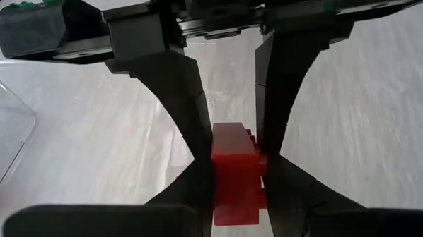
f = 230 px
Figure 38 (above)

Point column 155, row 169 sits 22.7 cm from the camera.
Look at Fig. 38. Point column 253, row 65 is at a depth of 28.7 cm.
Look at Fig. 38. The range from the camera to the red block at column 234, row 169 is 9.1 cm.
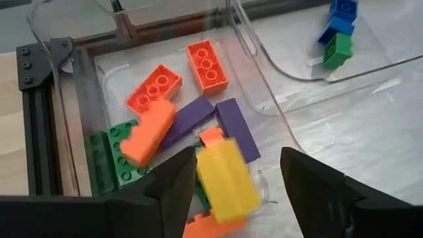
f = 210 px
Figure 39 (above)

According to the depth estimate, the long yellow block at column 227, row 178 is 17.7 cm from the camera.
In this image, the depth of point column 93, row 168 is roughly 22.0 cm.
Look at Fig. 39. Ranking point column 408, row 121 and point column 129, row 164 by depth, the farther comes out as point column 408, row 121.
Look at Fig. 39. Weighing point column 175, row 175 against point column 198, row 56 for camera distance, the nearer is point column 175, row 175.
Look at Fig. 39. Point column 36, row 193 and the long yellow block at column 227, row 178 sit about 19.3 cm from each other.
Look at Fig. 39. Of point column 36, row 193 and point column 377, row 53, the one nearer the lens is point column 36, row 193.
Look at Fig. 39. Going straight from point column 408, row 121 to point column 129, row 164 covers 35.4 cm.
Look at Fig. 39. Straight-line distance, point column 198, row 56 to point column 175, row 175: 21.5 cm.
